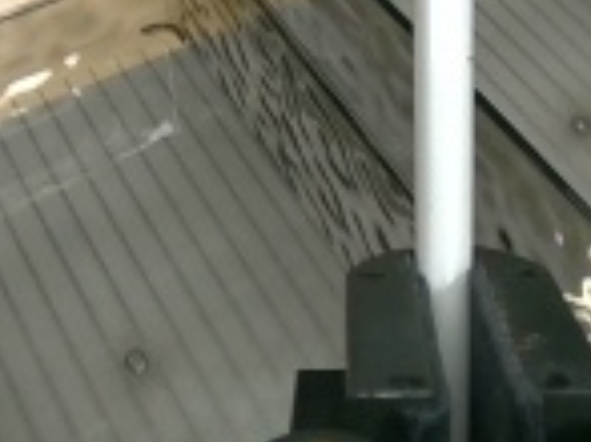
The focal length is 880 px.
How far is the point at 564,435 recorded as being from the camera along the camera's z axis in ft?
0.236

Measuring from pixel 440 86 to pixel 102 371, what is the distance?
20.4 cm

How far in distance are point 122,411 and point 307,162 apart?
0.096 metres

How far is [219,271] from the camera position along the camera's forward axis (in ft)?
0.955

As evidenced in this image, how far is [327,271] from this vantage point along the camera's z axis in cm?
29.1

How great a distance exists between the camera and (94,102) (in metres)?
0.329

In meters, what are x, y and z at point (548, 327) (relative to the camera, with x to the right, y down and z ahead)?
(0.025, 0.011, 0.084)

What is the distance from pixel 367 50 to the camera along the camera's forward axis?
0.278 m

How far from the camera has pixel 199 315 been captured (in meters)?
0.282

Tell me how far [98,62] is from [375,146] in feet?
0.488

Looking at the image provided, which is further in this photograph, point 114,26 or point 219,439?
point 114,26

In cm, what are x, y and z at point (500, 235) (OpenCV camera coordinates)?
(6.2, 0.4, 26.0)

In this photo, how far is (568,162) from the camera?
0.314m

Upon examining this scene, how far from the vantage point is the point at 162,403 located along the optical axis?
0.875 feet

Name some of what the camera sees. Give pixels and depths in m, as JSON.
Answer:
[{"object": "chopstick", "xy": [444, 42], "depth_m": 0.093}]

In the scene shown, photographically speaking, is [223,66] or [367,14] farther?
[223,66]

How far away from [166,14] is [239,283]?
4.60 inches

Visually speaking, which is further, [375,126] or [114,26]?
[114,26]
